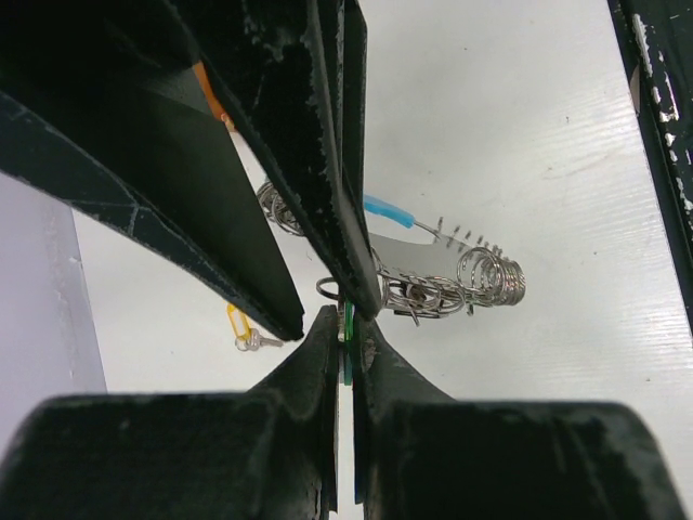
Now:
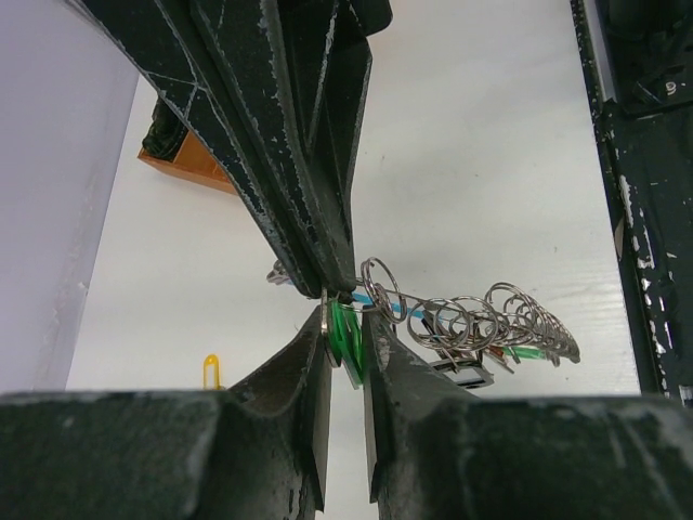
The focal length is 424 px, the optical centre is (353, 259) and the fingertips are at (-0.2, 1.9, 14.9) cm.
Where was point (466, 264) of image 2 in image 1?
[472, 156]
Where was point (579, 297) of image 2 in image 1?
[599, 167]
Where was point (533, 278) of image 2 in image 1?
[546, 157]
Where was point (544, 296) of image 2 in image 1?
[560, 173]
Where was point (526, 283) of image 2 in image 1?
[540, 163]
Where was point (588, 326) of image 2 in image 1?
[612, 196]
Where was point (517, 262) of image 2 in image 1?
[527, 142]
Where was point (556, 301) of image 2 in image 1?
[575, 176]
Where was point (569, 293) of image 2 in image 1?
[587, 165]
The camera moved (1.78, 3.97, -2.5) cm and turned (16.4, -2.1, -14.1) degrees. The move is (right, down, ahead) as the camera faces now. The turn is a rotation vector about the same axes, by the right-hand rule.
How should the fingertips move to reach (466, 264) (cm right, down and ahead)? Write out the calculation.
Match in image 1: (472, 156)
Lens distortion: small
With the camera's turn undone = (472, 156) rotated by (-16.4, 2.1, 14.1) degrees = (493, 311)
Parallax in y = 311 - 264 = 47 px
Pixels from centre = 311 - 259 = 52 px
Depth = (focal length * move down - pixels from centre * move ahead) / parallax = (424 * 3.97 - 52 * (-2.5)) / 47 = (1683.28 - (-130)) / 47 = 1813.28 / 47 = 38.6 cm
Right of the camera = (x - centre x) * depth / focal length = (466 - 353) * 38.6 / 424 = 10.3 cm
Down from the camera = (y - centre y) * depth / focal length = (264 - 259) * 38.6 / 424 = 0.5 cm
From the fingertips = (right, down, depth) - fingertips = (10.3, 0.5, 38.6) - (-0.2, 1.9, 14.9) = (10.5, -1.4, 23.7) cm
Would the fingertips close on that exact spot? no
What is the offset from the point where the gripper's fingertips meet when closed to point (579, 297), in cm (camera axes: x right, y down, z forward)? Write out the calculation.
Match in image 1: (599, 167)
Lens distortion: small
With the camera's turn undone = (599, 167) rotated by (-16.4, 2.1, 14.1) degrees = (620, 354)
Parallax in y = 354 - 297 = 57 px
Pixels from centre = 354 - 259 = 95 px
Depth = (focal length * move down - pixels from centre * move ahead) / parallax = (424 * 3.97 - 95 * (-2.5)) / 57 = (1683.28 - (-237.5)) / 57 = 1920.78 / 57 = 33.7 cm
Right of the camera ≈ 18.2 cm
Down from the camera ≈ 3.1 cm
From the fingertips = (right, down, depth) - fingertips = (18.2, 3.1, 33.7) - (-0.2, 1.9, 14.9) = (18.4, 1.2, 18.8) cm
Would the fingertips close on that exact spot? no
